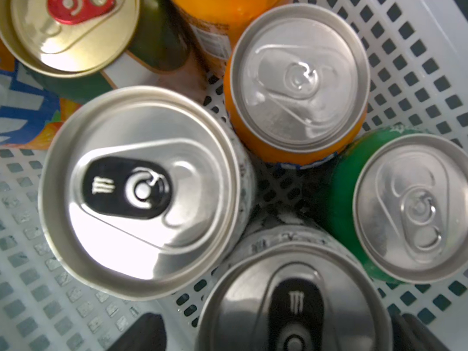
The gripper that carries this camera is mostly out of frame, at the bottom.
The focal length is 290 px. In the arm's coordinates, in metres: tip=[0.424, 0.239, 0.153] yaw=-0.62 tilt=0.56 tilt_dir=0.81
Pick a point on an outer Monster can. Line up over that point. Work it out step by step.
Outer Monster can: at (293, 343)
Where the gripper would land: (272, 333)
Error right in the image ~ 0.004 m
Error up in the image ~ 0.004 m
Image right, in the arm's axes = (cos(yaw), sin(yaw)) = (cos(-0.62), sin(-0.62)) = (0.814, -0.581)
Image up, in the arm's axes = (-sin(yaw), cos(yaw)) = (0.581, 0.814)
Move = error right * image right + error up * image up = 0.004 * (0.814, -0.581) + 0.004 * (0.581, 0.814) = (0.006, 0.001) m
Goal = tip + move = (0.424, 0.239) + (0.006, 0.001) = (0.430, 0.240) m
Length of the move = sqrt(0.006**2 + 0.001**2) = 0.006 m
Lined up to begin with (within 0.02 m)? 0.006 < 0.02, so yes
